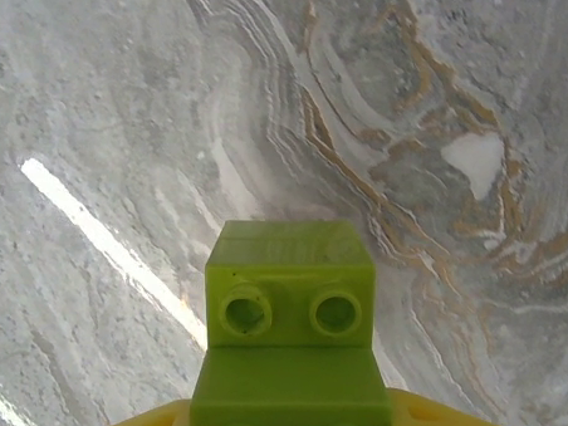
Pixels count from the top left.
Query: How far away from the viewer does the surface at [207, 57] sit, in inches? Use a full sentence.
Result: The camera sees the surface at [207, 57] at a depth of 6.1 in.
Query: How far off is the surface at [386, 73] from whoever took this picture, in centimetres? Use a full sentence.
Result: The z-distance from the camera to the surface at [386, 73] is 15.4 cm.
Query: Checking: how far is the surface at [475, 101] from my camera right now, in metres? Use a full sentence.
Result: From the viewpoint of this photo, the surface at [475, 101] is 0.155 m away.
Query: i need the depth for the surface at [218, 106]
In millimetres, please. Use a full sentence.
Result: The surface at [218, 106] has a depth from the camera of 158 mm.
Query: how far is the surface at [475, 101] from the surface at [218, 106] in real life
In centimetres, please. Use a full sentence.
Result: The estimated distance from the surface at [475, 101] to the surface at [218, 106] is 8.1 cm.
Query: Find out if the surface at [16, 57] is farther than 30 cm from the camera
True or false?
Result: False.
